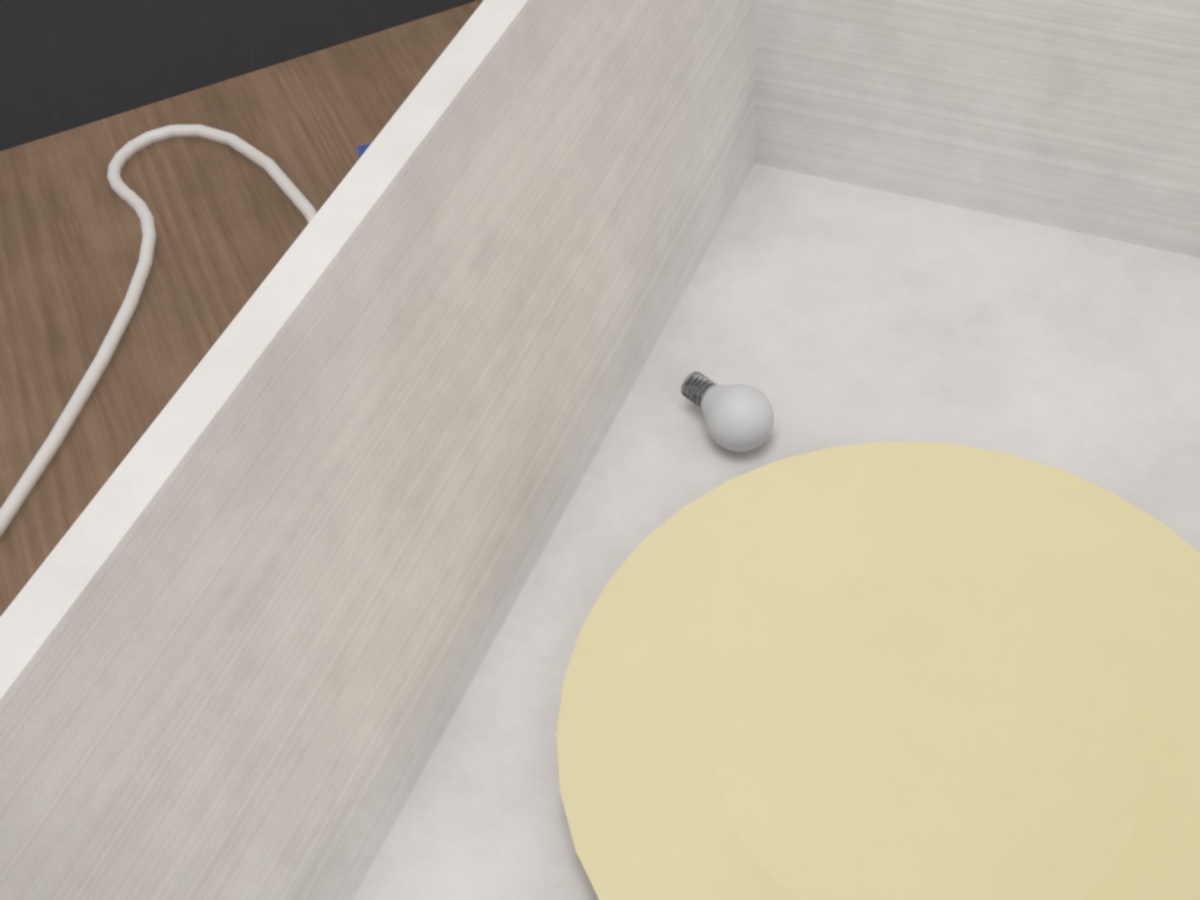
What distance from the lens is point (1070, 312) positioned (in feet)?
2.147

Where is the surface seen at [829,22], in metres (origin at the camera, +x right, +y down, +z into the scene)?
(0.097, -0.181, 0.657)

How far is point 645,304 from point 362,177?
0.788 ft

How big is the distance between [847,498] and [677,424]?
0.082 m

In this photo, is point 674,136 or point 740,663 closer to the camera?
point 740,663

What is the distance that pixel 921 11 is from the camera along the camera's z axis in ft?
2.083

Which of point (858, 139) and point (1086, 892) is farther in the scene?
point (858, 139)

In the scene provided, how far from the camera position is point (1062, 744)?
20.52 inches

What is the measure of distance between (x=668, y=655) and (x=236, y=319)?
23.0 centimetres

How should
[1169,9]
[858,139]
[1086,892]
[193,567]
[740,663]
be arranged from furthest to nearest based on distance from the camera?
1. [858,139]
2. [1169,9]
3. [740,663]
4. [1086,892]
5. [193,567]

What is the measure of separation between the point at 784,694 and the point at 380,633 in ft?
0.495

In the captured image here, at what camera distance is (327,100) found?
793 mm

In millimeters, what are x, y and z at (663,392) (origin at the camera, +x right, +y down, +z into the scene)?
(26, -24, 642)

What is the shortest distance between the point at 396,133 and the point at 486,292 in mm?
75

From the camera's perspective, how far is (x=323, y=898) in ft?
1.594

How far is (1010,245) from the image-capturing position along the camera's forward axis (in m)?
0.683

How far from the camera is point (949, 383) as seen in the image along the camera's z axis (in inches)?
24.96

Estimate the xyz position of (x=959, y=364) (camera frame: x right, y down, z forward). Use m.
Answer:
(0.148, -0.035, 0.640)

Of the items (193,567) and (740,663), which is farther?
(740,663)

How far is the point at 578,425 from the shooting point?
0.594 meters

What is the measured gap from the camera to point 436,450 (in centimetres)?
47.7

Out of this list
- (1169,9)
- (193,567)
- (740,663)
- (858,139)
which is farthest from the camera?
(858,139)

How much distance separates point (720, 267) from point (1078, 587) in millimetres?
220
